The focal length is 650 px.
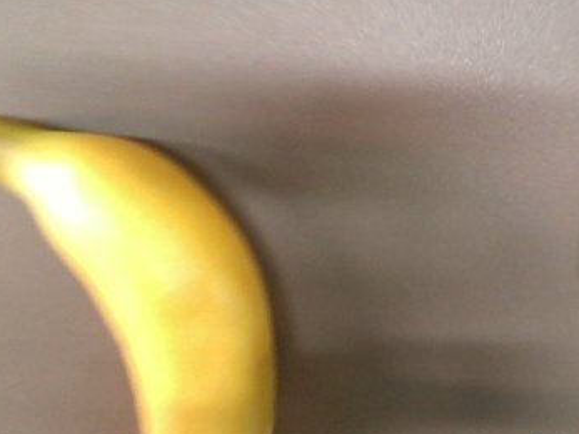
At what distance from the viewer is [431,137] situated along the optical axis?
0.603 feet

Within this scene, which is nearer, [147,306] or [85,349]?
[147,306]

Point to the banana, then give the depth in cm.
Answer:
(174, 321), 17.2 cm

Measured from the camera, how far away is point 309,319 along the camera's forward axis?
20.3 centimetres

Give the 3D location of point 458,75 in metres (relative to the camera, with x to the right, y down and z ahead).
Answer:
(0.048, -0.040, 0.179)

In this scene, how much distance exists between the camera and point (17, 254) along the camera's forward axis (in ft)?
0.69

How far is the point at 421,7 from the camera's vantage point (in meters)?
0.18

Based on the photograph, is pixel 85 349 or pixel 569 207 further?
pixel 85 349

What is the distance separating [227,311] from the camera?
0.17 metres

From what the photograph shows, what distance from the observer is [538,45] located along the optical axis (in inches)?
6.82

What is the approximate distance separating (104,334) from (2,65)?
8.5cm

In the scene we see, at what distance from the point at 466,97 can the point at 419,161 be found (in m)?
0.02

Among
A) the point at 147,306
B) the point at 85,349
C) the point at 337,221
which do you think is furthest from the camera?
the point at 85,349

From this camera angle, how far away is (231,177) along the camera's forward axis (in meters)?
0.20

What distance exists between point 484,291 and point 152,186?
0.331 ft

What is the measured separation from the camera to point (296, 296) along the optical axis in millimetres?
201

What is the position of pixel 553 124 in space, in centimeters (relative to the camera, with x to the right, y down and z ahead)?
(7.6, -2.7, 17.8)
